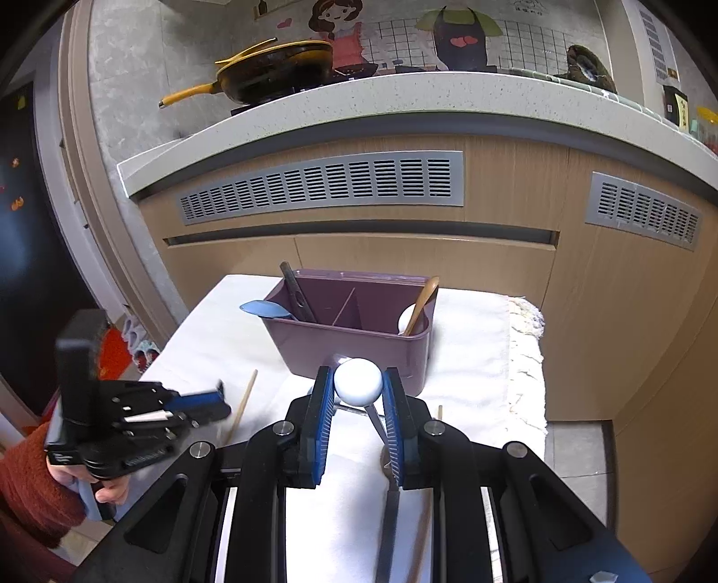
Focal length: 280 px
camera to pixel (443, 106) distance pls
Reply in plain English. 253 mm or so.
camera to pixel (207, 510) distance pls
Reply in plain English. About 48 mm.
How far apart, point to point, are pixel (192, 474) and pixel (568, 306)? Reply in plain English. The distance is about 525 mm.
